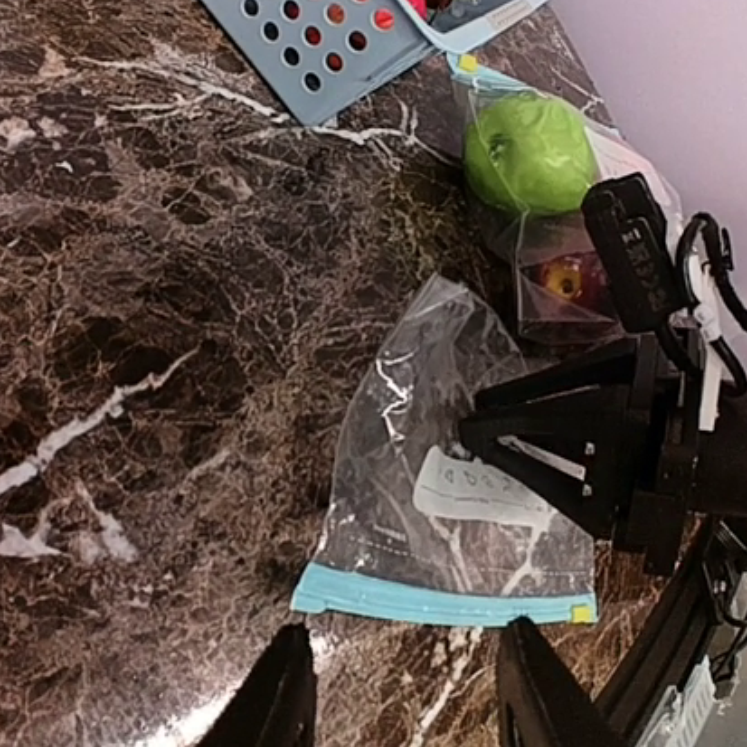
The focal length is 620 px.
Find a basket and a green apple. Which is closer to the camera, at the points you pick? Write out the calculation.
Basket: pixel (326, 28), depth ≈ 23.3 cm
Green apple: pixel (530, 163), depth ≈ 30.8 cm
Comparison: 23.3 < 30.8
Closer: basket
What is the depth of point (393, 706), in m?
0.203
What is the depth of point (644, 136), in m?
0.686
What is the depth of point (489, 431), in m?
0.261
